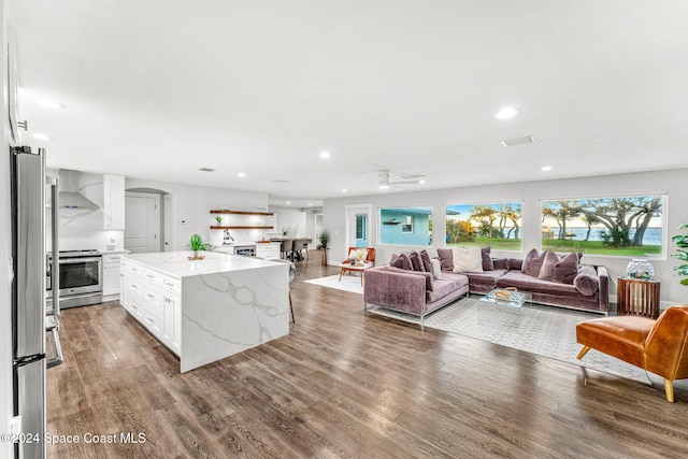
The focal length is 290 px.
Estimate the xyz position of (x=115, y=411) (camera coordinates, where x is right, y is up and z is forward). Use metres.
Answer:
(-1.72, -1.37, 2.14)

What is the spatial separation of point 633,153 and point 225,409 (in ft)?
17.9

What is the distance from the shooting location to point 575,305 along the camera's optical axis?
4.64 metres

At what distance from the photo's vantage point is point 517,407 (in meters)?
2.20

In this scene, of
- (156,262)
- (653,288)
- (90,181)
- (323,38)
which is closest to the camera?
(323,38)

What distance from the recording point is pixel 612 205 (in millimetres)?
5422

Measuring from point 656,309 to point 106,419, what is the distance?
6.94 m

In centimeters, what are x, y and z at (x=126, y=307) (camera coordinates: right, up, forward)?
(-323, -116, 423)

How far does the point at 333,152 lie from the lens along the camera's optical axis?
377 cm

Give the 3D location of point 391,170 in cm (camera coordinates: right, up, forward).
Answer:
(83, 102, 493)

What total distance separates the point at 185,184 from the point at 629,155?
27.1ft

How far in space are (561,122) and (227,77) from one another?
2894mm

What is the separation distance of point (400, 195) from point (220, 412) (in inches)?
272

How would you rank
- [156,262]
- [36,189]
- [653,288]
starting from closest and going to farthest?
[36,189] → [156,262] → [653,288]

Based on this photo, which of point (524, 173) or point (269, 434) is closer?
point (269, 434)

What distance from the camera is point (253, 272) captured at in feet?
10.6

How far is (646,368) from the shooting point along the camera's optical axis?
7.77ft

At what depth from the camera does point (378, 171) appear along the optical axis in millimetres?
5016

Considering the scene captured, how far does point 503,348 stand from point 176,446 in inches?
127

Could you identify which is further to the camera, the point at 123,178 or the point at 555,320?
the point at 123,178

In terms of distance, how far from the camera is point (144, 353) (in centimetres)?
308

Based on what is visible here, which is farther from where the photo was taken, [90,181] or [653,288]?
[90,181]

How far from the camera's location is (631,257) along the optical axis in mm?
5160
